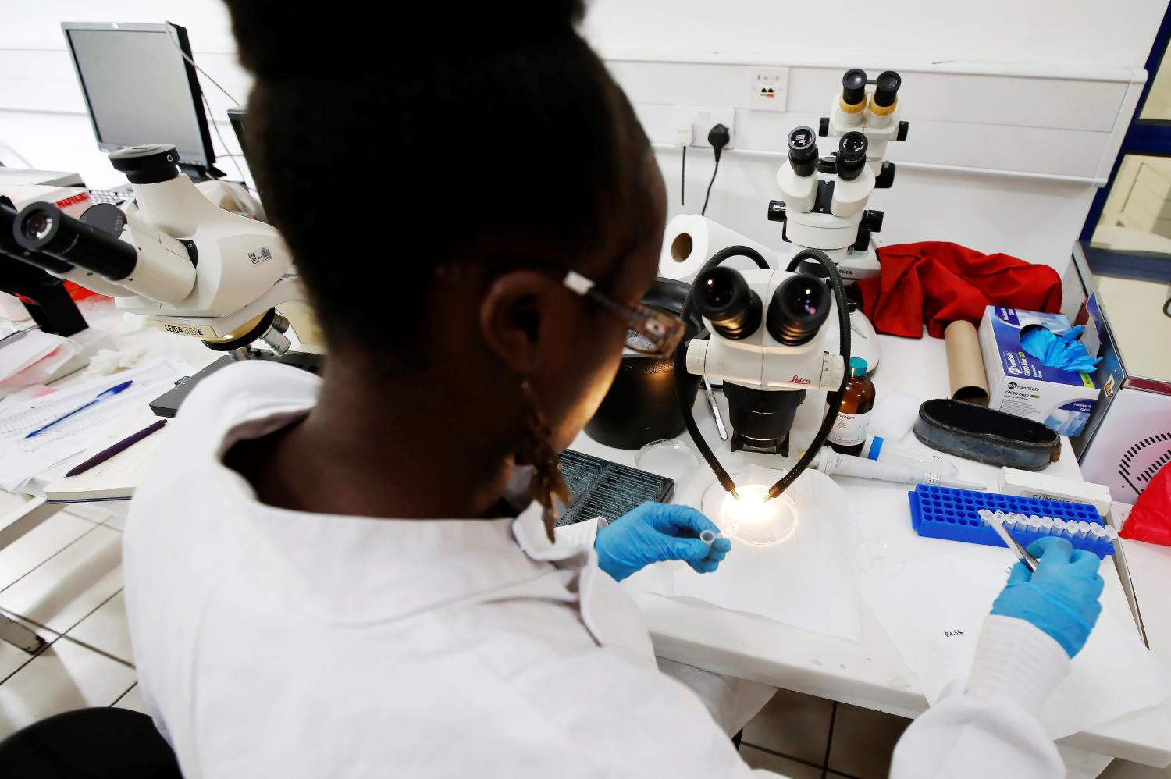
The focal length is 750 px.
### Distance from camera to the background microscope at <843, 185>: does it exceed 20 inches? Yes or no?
Yes.

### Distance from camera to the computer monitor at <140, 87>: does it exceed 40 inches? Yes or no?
Yes.

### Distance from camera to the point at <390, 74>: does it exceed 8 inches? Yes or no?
Yes.

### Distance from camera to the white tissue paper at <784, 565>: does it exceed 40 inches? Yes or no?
No.

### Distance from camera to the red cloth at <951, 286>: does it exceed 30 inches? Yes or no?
Yes.

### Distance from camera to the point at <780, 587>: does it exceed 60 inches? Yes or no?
No.

